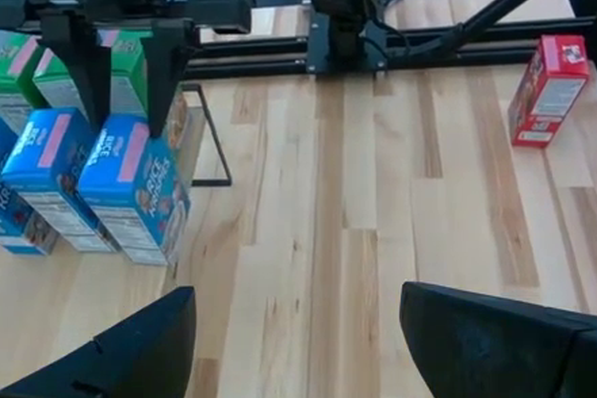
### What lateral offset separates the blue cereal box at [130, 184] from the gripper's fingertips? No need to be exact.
Roughly 10 cm to the left for the blue cereal box at [130, 184].

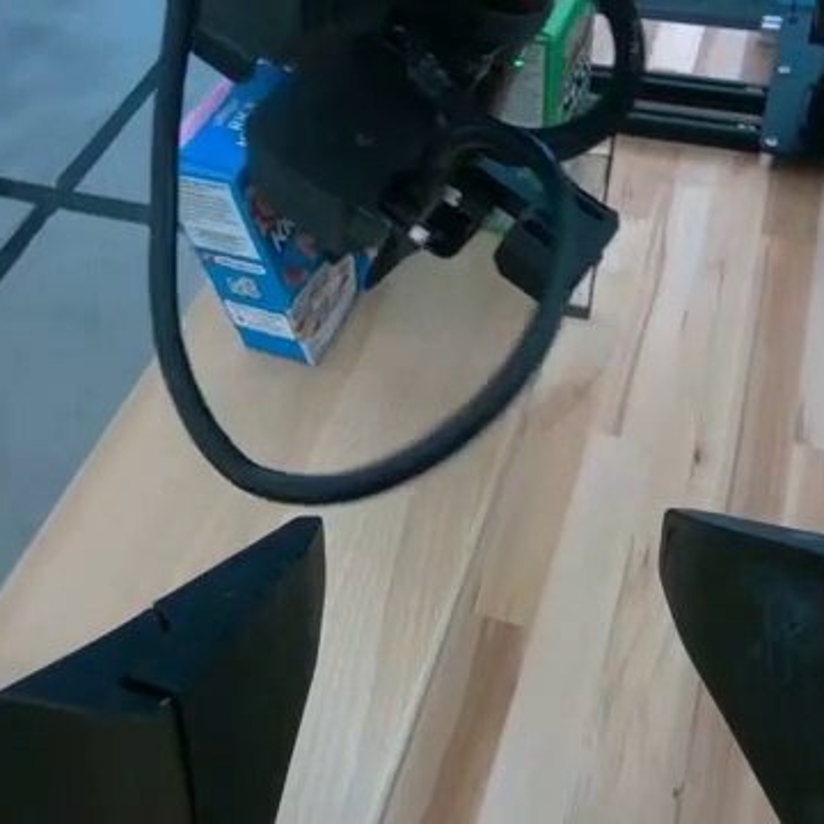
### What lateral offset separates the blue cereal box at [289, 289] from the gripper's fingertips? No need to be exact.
Roughly 7 cm to the left for the blue cereal box at [289, 289].

